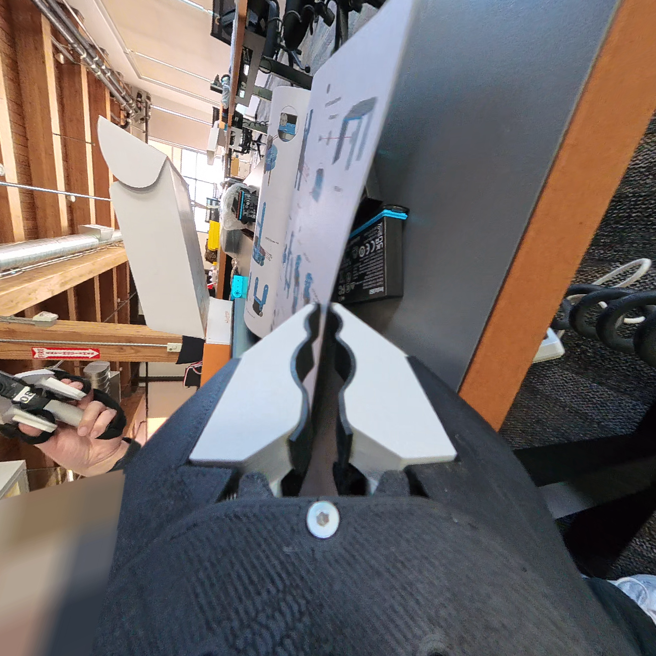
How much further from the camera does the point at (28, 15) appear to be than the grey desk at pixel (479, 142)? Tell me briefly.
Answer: Looks like 3591 millimetres.
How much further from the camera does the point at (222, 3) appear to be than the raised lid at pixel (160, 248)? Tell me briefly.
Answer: Looks like 2404 millimetres.
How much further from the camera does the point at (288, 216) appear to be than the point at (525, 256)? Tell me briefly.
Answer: Looks like 202 millimetres.
